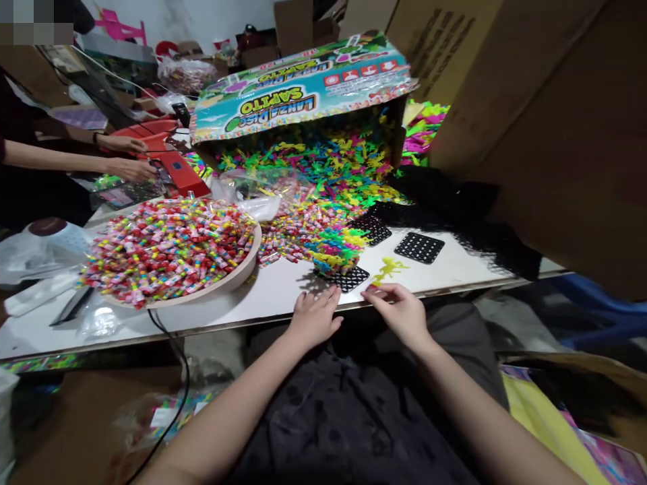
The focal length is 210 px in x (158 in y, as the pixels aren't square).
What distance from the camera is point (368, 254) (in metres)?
0.518

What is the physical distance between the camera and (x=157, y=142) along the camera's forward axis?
910mm

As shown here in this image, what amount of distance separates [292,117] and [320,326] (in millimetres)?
547

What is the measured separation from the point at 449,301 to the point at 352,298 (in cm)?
25.7

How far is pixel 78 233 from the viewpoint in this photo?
40.3cm

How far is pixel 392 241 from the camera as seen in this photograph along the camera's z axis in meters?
0.552

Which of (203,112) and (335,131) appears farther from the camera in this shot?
(335,131)

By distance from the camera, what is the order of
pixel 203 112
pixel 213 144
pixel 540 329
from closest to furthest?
pixel 203 112, pixel 213 144, pixel 540 329

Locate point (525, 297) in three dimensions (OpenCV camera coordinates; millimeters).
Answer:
(964, 356, 1204)

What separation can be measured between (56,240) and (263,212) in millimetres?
465

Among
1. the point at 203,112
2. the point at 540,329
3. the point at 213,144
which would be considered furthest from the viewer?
the point at 540,329

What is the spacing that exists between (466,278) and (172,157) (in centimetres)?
113.0

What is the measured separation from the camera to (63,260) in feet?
1.445

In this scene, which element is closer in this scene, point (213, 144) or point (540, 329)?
point (213, 144)

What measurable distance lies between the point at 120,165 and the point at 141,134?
78.8 cm

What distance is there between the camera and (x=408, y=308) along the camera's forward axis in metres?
0.339

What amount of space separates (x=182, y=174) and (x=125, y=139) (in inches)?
10.60

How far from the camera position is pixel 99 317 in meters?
0.355

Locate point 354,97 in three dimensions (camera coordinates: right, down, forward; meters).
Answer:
(0.059, -0.387, 0.443)

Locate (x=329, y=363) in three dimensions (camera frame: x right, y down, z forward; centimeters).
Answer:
(0.9, 34.0, 45.1)

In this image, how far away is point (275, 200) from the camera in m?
0.518

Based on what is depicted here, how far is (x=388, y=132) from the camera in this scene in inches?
23.67
